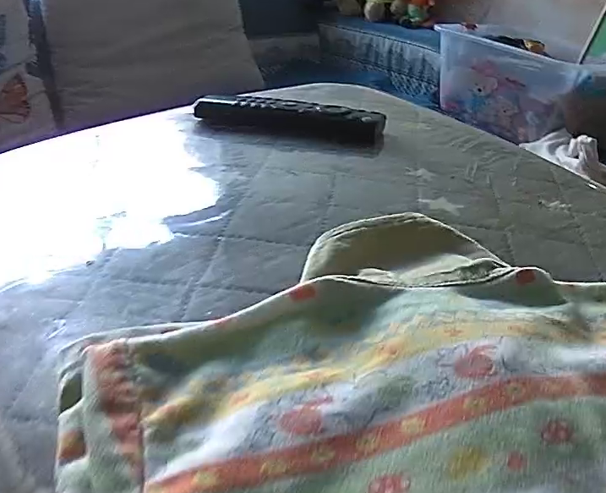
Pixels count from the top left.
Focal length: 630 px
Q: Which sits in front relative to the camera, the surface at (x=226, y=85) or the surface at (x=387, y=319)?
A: the surface at (x=387, y=319)
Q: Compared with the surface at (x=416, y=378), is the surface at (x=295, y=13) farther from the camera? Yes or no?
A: yes
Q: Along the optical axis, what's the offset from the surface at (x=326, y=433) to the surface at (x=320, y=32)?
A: 190.7cm
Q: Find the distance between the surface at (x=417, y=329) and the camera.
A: 24.1cm
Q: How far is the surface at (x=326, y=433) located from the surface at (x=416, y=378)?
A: 4.0cm
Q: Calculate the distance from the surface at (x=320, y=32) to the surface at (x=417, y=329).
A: 202.0cm
